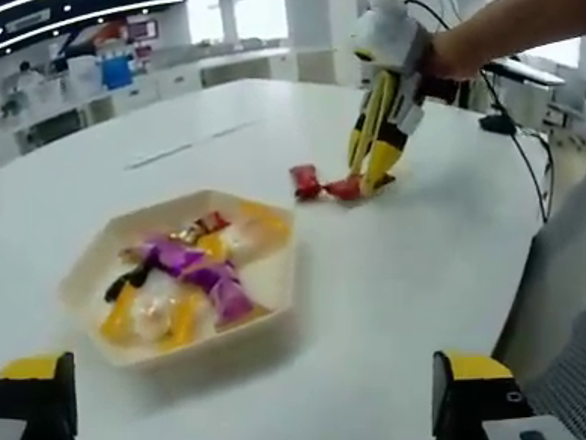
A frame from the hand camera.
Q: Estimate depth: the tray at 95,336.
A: The depth is 18.0 cm.
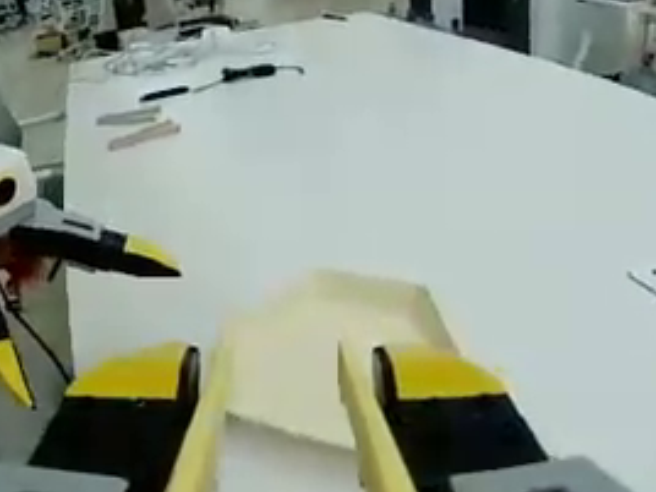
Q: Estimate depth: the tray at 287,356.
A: The depth is 47.7 cm.
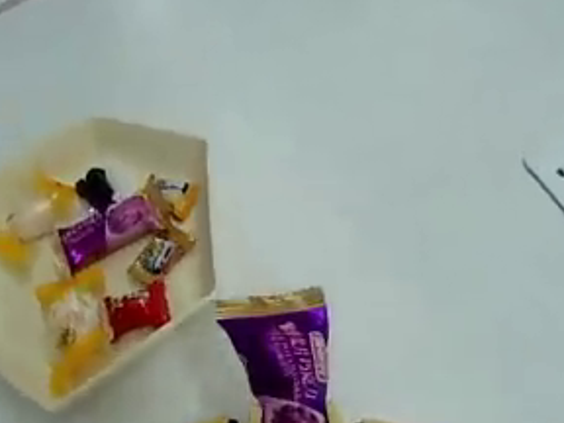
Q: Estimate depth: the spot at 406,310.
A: The depth is 23.6 cm.
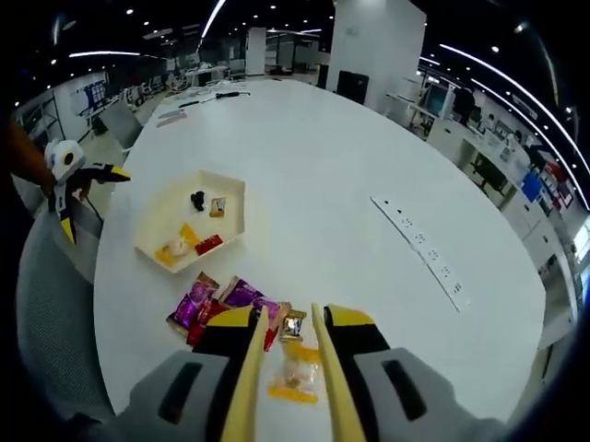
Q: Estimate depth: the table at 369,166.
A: The depth is 46.7 cm.
